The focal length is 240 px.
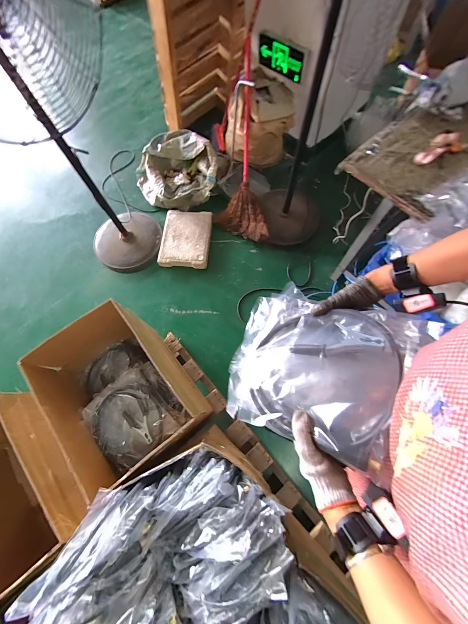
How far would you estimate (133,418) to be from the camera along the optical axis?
2.673 ft

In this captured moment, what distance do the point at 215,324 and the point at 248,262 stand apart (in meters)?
0.424

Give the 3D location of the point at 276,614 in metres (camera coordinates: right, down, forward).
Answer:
(0.089, 0.640, 0.512)

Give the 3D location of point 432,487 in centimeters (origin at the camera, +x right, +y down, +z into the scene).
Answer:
(15.8, 13.9, 19.2)

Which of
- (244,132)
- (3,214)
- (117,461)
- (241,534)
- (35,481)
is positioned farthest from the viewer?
(3,214)

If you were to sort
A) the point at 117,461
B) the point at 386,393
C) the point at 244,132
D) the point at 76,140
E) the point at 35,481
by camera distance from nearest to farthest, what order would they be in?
the point at 386,393, the point at 35,481, the point at 117,461, the point at 244,132, the point at 76,140

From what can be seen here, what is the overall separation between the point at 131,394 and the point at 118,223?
0.946 m

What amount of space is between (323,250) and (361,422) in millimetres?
1250

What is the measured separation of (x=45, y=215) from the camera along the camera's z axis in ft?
5.054

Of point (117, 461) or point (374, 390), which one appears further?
point (117, 461)

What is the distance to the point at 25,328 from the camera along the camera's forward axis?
4.250 feet

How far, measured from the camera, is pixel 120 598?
1.653ft

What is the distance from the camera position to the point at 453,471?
0.182 m

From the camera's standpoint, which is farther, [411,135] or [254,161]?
[254,161]

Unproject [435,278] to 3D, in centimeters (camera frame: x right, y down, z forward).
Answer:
(31.1, -5.1, 37.2)

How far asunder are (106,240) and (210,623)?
1598 mm

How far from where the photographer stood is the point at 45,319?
4.267ft

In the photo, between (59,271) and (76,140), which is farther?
(76,140)

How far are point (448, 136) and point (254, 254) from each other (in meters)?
0.941

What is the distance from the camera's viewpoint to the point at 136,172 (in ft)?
5.653

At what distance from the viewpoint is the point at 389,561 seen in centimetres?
27.5

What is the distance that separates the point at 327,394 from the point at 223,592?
49.9 cm

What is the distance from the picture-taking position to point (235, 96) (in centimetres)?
125.7
